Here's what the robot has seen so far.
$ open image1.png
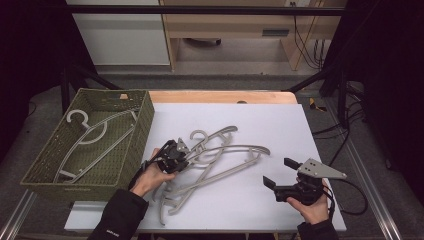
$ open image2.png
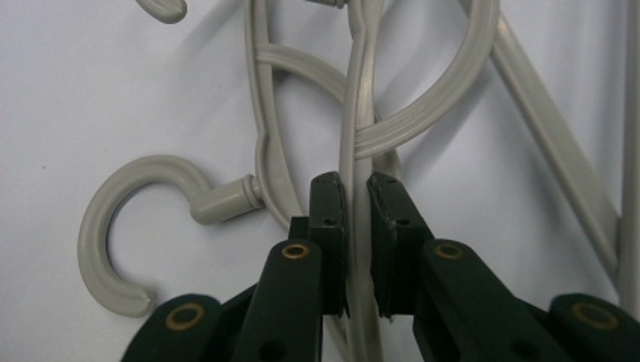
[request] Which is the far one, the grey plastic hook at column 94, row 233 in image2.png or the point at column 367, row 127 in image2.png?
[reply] the grey plastic hook at column 94, row 233 in image2.png
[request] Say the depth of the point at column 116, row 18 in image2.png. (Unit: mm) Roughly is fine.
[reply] 169 millimeters
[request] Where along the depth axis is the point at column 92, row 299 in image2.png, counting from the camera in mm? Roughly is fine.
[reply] 133 millimeters
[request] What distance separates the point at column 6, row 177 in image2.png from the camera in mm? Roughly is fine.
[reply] 153 millimeters
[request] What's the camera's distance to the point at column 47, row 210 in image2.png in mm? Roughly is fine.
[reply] 146 millimeters
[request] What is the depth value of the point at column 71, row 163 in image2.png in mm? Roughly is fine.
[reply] 151 millimeters
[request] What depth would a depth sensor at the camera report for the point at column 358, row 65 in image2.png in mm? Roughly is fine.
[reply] 97 millimeters
